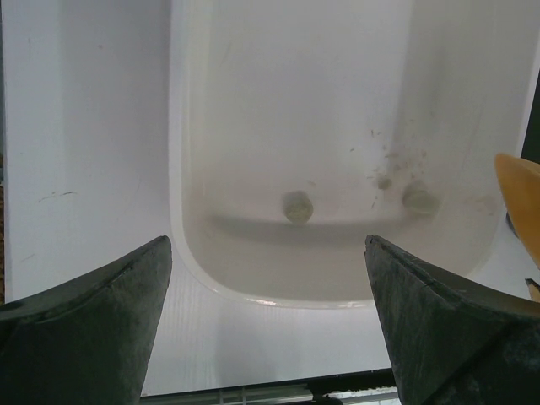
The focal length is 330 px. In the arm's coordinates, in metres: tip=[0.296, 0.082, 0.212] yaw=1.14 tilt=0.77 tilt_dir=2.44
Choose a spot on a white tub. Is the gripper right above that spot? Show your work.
White tub: pixel (315, 97)
Going straight down, the gripper lands at: (223, 194)
Offset right in the picture ≈ 0.100 m
Offset up in the picture ≈ 0.100 m
Picture right, in the arm's axes = (cos(yaw), sin(yaw)) = (cos(1.14), sin(1.14)) = (0.418, 0.909)
Picture up, in the arm's axes = (-sin(yaw), cos(yaw)) = (-0.909, 0.418)
Move = offset right × picture right + offset up × picture up = 0.100 × (0.418, 0.909) + 0.100 × (-0.909, 0.418) = (-0.049, 0.133) m
Goal = tip + move = (0.296, 0.082) + (-0.049, 0.133) = (0.247, 0.215) m
Distance to move = √((-0.049)² + 0.133²) = 0.142 m
Lined up (within 0.02 m)? 0.142 ≥ 0.02, so no
